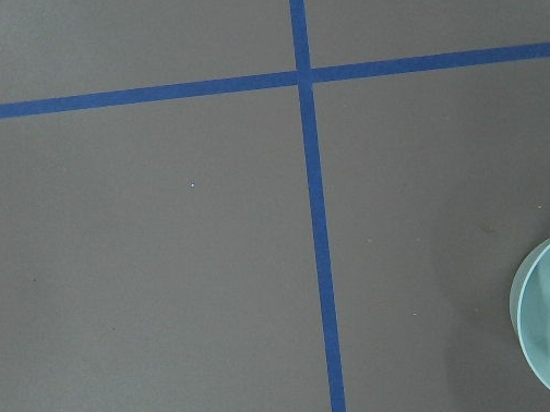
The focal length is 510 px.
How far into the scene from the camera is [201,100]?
1.193 ft

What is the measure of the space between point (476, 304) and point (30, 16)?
1.243 feet

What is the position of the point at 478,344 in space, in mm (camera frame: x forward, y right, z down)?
(350, 144, 99)

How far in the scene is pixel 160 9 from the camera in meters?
0.36

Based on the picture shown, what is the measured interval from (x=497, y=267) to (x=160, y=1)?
11.91 inches

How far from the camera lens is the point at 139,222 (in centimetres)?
36.9

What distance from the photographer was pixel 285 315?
0.36 meters

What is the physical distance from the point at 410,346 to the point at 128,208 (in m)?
0.23

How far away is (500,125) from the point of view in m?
0.35

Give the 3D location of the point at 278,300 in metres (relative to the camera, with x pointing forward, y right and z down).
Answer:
(0.362, 0.003, 0.068)

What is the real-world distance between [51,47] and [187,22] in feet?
0.33

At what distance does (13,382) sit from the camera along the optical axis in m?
0.38

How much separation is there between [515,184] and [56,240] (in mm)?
330

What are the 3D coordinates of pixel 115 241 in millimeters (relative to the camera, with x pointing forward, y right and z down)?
(371, -115, 26)

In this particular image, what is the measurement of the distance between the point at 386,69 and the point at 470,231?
128 mm

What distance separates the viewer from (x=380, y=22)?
1.153ft

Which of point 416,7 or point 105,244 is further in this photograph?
point 105,244

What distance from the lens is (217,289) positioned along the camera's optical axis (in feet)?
1.20

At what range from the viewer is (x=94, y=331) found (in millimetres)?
374
